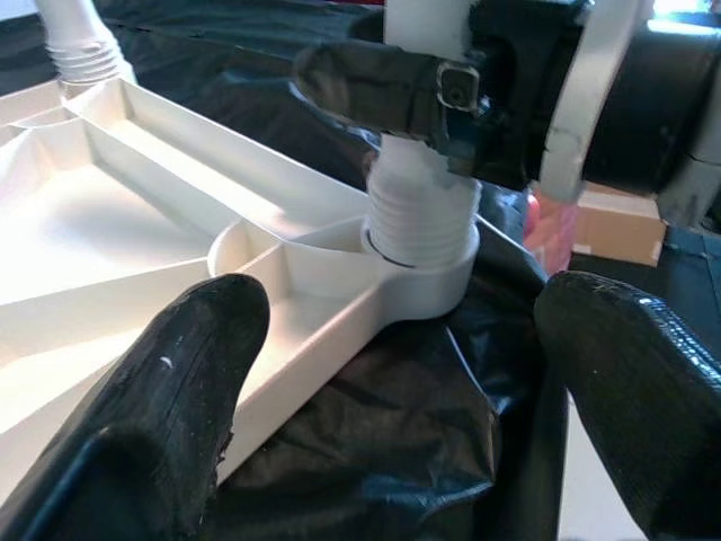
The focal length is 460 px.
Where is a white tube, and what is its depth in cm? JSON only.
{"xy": [83, 50], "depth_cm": 32.2}
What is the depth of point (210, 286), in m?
0.085
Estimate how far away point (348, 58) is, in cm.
14.5
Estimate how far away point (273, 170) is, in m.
0.261
